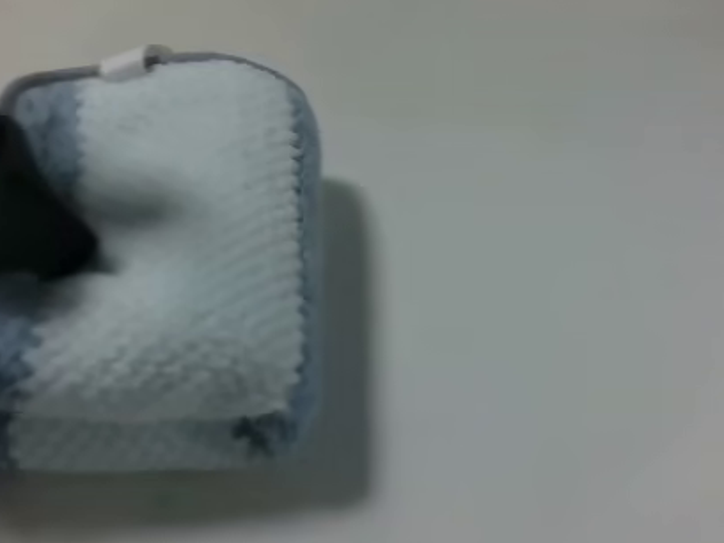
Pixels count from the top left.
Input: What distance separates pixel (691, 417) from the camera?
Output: Roughly 454 millimeters.
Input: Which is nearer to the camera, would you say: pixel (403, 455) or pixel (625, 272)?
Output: Pixel (403, 455).
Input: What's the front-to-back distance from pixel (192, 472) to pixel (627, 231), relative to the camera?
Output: Roughly 100 millimeters.
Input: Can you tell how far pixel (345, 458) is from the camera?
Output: Roughly 431 millimeters.
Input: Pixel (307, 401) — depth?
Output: Roughly 405 millimeters.
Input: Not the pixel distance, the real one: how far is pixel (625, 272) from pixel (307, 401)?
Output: Roughly 182 millimeters.
